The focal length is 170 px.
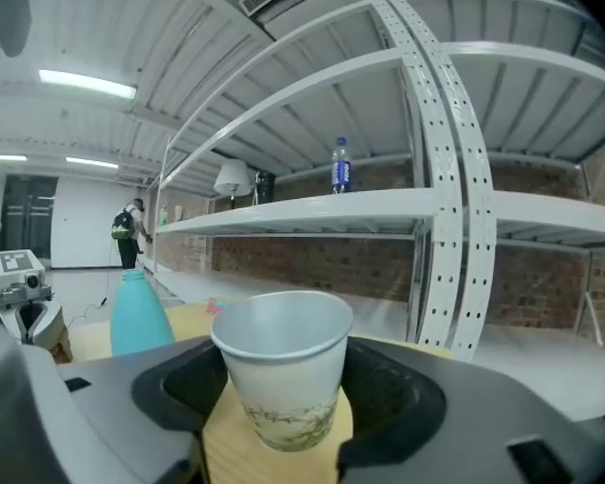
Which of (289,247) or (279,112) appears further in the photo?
(289,247)

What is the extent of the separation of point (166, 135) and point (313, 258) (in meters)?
3.543

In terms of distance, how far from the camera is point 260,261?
4.636ft

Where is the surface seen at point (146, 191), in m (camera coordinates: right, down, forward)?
(-4.797, -1.672, 4.121)

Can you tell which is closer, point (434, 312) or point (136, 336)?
point (136, 336)

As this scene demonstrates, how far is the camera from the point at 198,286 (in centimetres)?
103.3

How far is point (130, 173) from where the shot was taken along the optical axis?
321.7cm

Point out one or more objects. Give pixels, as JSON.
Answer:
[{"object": "paper cup", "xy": [280, 364]}]

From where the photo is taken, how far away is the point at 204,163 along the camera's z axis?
0.942 meters

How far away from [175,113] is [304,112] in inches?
108.11

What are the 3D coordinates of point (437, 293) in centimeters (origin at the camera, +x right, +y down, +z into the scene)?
(24.0, 8.6, 26.0)

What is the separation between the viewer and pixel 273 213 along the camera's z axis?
1.548 feet

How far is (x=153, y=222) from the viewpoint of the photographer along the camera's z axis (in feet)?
12.132

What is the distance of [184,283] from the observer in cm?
109.2

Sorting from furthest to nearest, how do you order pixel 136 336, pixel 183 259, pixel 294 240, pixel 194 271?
pixel 183 259, pixel 194 271, pixel 294 240, pixel 136 336

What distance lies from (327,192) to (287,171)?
12.43 inches

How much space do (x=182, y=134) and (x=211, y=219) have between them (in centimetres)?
112.9

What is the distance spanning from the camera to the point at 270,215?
47.9cm
